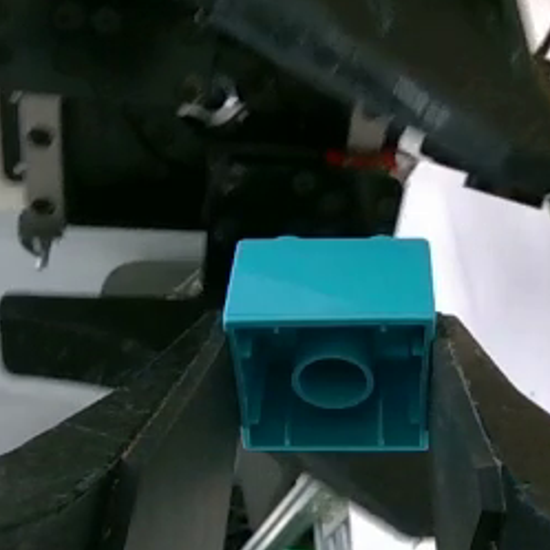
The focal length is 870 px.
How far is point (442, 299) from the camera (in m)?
0.79
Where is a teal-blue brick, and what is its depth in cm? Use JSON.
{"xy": [332, 316], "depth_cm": 12.7}
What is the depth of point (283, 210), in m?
0.22
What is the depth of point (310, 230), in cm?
22.6
